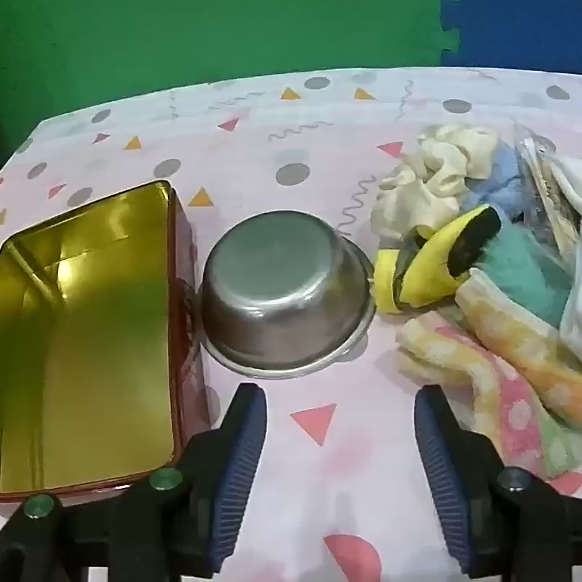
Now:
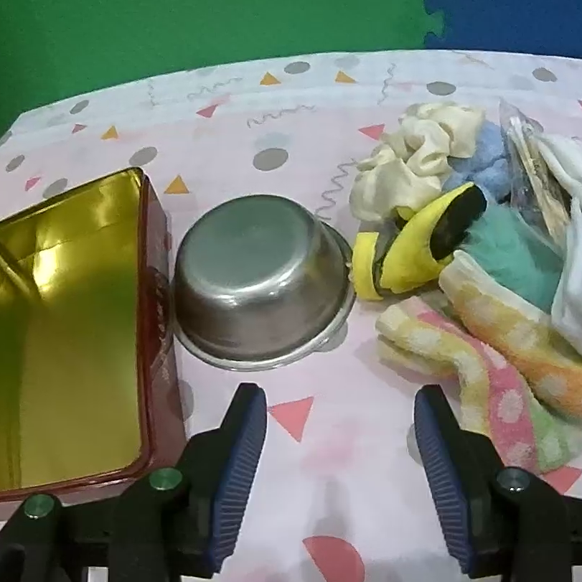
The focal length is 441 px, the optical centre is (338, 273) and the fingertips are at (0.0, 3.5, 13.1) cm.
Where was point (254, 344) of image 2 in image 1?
[278, 354]
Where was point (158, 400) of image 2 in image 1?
[187, 405]
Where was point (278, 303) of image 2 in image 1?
[301, 315]
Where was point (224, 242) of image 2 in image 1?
[250, 256]
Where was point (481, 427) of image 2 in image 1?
[492, 433]
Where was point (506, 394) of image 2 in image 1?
[516, 404]
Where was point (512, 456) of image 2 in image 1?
[519, 462]
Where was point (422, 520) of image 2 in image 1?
[431, 520]
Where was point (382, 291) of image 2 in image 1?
[401, 305]
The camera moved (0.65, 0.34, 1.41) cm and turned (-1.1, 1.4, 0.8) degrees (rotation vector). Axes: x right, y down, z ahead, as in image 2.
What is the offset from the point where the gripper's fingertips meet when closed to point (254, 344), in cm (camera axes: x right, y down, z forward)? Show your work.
Same point in image 1: (278, 354)
Lens distortion: too large to triangulate
Estimated depth ≈ 25.0 cm
Right of the camera ≈ -4.9 cm
Down from the camera ≈ 4.1 cm
From the fingertips = (right, down, depth) − fingertips = (-4.9, 4.1, 25.0) − (0.0, 3.5, 13.1) = (-4.9, 0.6, 11.9) cm
Between the fingers? no
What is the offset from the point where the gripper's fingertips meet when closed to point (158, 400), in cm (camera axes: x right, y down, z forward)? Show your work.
Same point in image 1: (187, 405)
Lens distortion: too large to triangulate
Estimated depth ≈ 20.6 cm
Right of the camera ≈ -9.2 cm
Down from the camera ≈ 6.5 cm
From the fingertips = (right, down, depth) − fingertips = (-9.2, 6.5, 20.6) − (0.0, 3.5, 13.1) = (-9.2, 3.0, 7.5) cm
Between the fingers? no
